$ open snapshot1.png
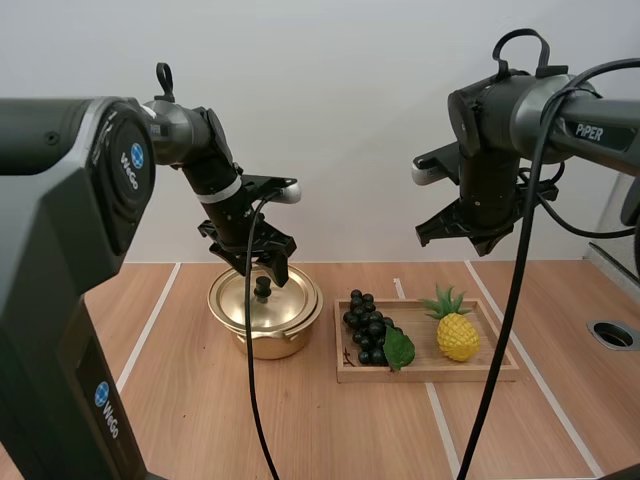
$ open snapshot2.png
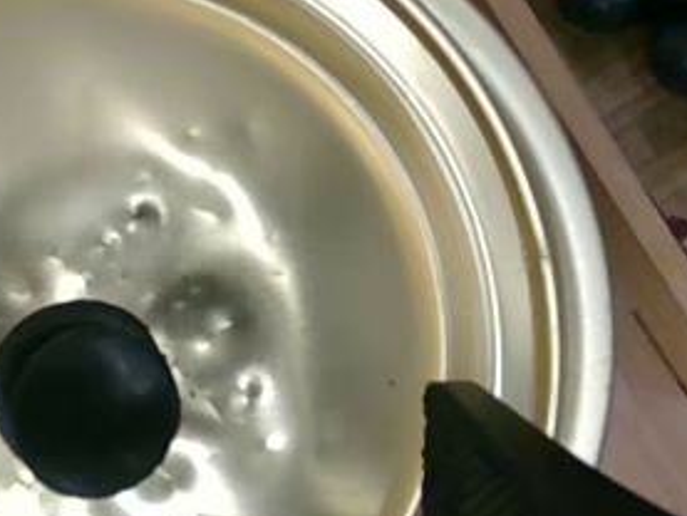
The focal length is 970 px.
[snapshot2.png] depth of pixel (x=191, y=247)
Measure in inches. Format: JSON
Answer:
{"answer_in": 6.3}
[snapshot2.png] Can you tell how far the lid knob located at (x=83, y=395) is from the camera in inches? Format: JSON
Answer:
{"answer_in": 5.2}
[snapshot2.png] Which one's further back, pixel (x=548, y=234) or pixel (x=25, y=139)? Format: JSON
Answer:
{"answer": "pixel (x=548, y=234)"}
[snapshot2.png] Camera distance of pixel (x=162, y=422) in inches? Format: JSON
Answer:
{"answer_in": 5.3}
